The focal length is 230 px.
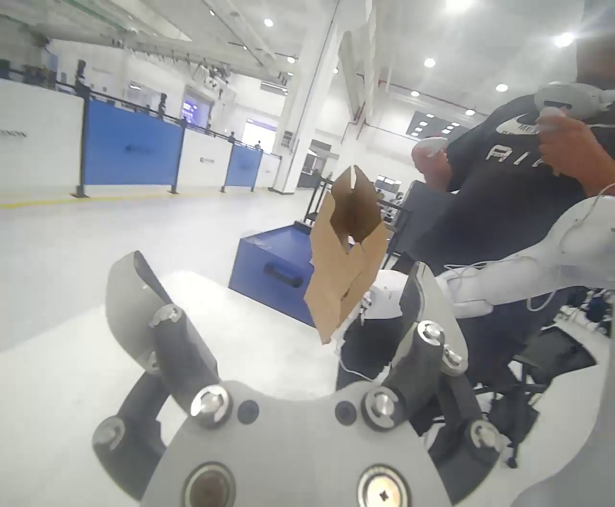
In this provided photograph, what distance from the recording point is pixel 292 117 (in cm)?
576.8

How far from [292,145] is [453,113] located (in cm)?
483.9

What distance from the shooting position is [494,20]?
3.692 meters

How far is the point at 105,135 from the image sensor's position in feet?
8.448

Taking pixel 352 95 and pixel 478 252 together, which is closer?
pixel 478 252

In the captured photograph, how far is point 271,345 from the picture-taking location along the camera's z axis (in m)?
0.616

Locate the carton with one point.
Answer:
[344, 274]

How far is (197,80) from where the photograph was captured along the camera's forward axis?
5.636m

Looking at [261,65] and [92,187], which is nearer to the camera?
[92,187]

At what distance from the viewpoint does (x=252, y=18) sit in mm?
4964

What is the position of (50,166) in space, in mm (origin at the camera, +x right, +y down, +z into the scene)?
(-2608, -910, 2201)

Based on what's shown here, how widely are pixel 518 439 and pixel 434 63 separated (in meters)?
7.570

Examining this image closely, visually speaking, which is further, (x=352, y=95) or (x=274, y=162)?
(x=352, y=95)

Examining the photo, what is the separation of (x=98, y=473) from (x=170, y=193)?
4.254m

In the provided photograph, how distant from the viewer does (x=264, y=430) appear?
0.054 meters

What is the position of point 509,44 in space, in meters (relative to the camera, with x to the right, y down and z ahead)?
(4.133, -4.101, 3.932)

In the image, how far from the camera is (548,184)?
0.488 metres

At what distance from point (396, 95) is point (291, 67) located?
345.5 centimetres
